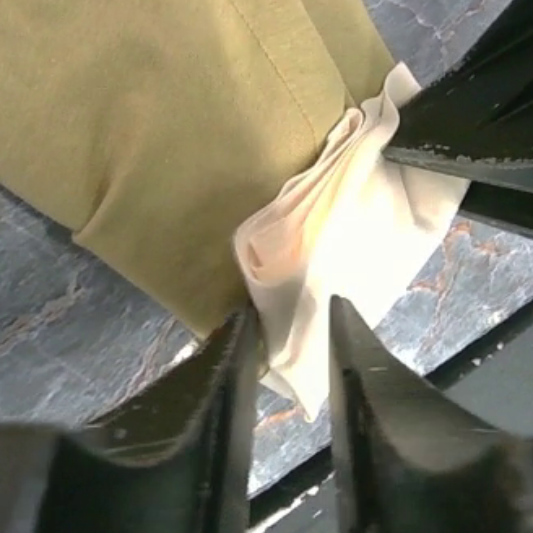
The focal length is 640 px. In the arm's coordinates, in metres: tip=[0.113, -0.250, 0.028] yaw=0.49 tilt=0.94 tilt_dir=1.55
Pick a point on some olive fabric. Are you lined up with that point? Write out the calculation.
Olive fabric: at (124, 30)
Spot straight below the gripper: (276, 311)
Error right in the picture ~ -0.034 m
Error up in the picture ~ 0.064 m
Picture right, in the arm's axes = (cos(yaw), sin(yaw)) = (cos(0.49), sin(0.49)) = (0.882, 0.471)
Picture up, in the arm's axes = (-sin(yaw), cos(yaw)) = (-0.471, 0.882)
Move = error right * picture right + error up * picture up = -0.034 * (0.882, 0.471) + 0.064 * (-0.471, 0.882) = (-0.060, 0.040) m
Target = tip + move = (0.113, -0.250) + (-0.060, 0.040) = (0.053, -0.210) m
Length of the move = sqrt((-0.060)**2 + 0.040**2) = 0.072 m
Lined up (within 0.02 m)? 0.072 >= 0.02, so no
